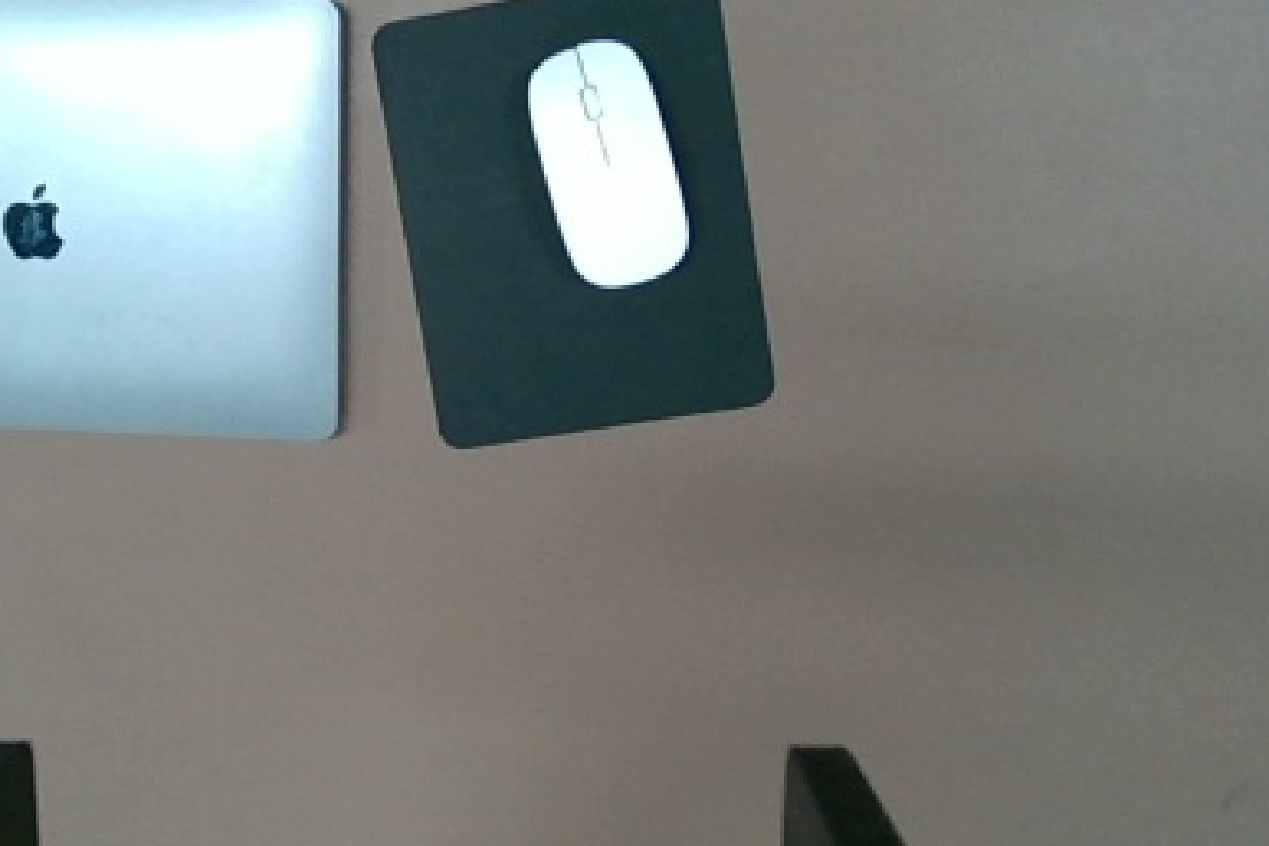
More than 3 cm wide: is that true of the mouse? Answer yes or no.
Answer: Yes.
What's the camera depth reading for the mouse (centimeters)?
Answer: 58.0
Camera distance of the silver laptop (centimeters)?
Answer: 61.9
